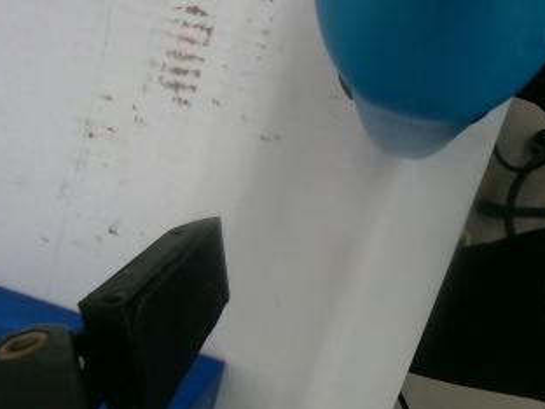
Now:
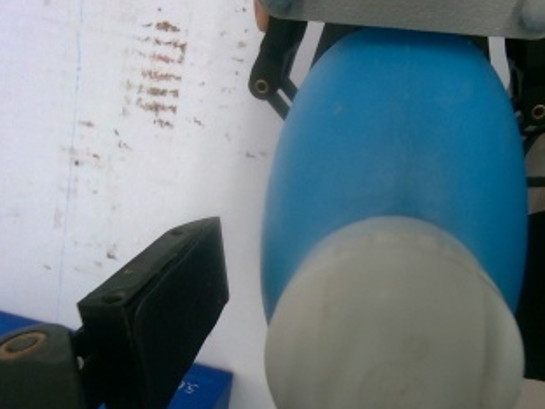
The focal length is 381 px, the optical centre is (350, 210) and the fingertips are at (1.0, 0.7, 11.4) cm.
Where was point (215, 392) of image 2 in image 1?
[205, 379]
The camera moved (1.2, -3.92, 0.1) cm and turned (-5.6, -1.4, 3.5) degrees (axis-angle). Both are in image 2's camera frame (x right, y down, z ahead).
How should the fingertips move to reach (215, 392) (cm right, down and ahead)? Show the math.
Same point in image 1: (205, 379)
Lens distortion: small
With the camera's turn undone = (205, 379) rotated by (5.6, 1.4, -3.5) degrees = (230, 343)
Shift in y = 343 - 392 = -49 px
Pixels from centre = 343 - 210 = 133 px
Depth = (focal length · move down - pixels from centre · move ahead) / shift = (381 · (-3.92) - 133 · 0.1) / (-49) = (-1493.52 - 13.3) / (-49) = -1506.82 / (-49) = 30.8 cm
Right of the camera = (x - centre x) · depth / focal length = (215 - 350) · 30.8 / 381 = -10.9 cm
Down from the camera = (y - centre y) · depth / focal length = (392 - 210) · 30.8 / 381 = 14.7 cm
From the fingertips = (right, down, depth) - fingertips = (-10.9, 14.7, 30.8) - (1.0, 0.7, 11.4) = (-11.9, 14.0, 19.4) cm
Would closing now pinch that exact spot? no
